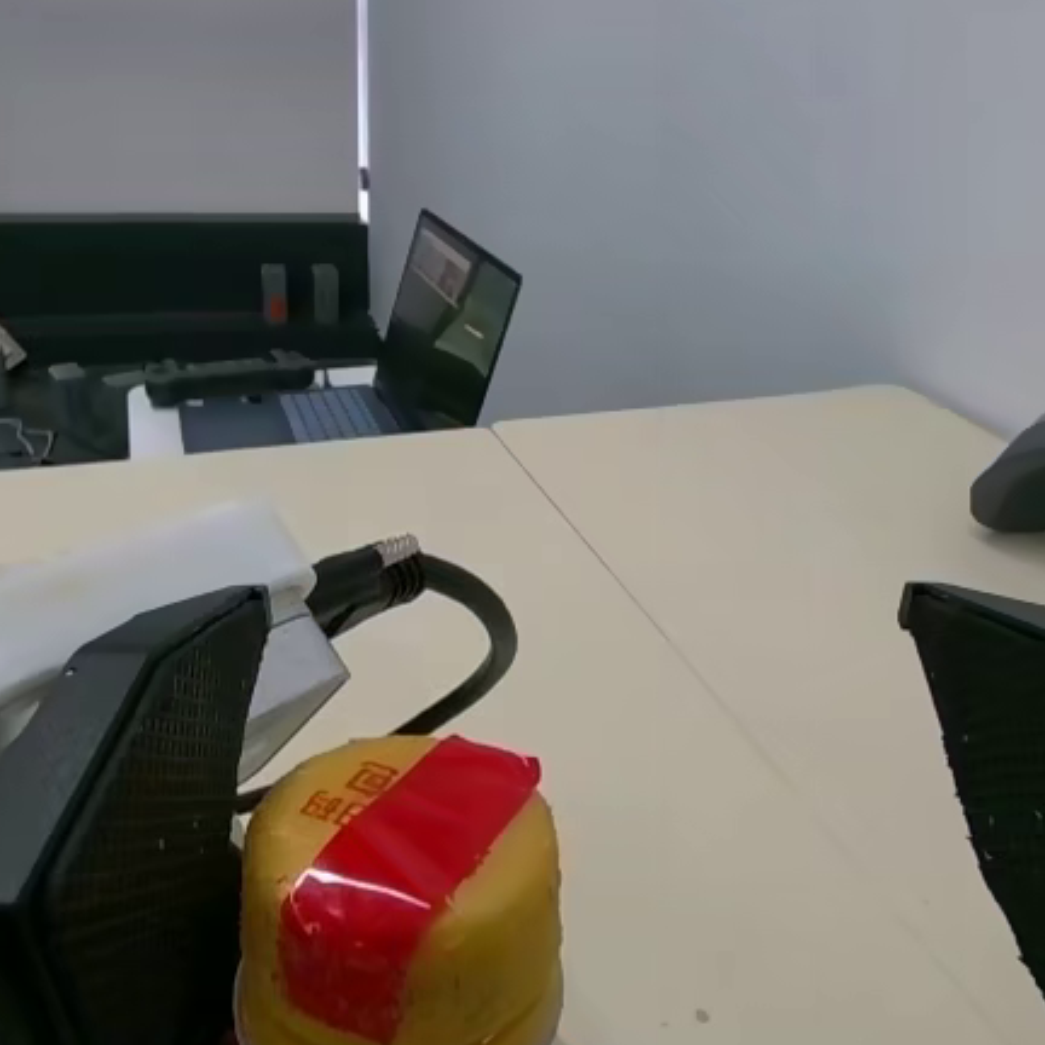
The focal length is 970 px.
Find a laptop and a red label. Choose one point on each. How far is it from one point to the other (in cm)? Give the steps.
Laptop: at (458, 293), depth: about 91.1 cm
Red label: at (361, 910), depth: about 8.4 cm
Gap across the image: about 25.0 cm
Depth gap = 91.1 - 8.4 = 82.7 cm
Distance = sqrt(gap across the image^2 + depth gap^2) = sqrt(25.0^2 + 82.7^2) = 86.4 cm
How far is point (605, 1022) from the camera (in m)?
0.29
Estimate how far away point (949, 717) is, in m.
0.10
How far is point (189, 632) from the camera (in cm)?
8.5
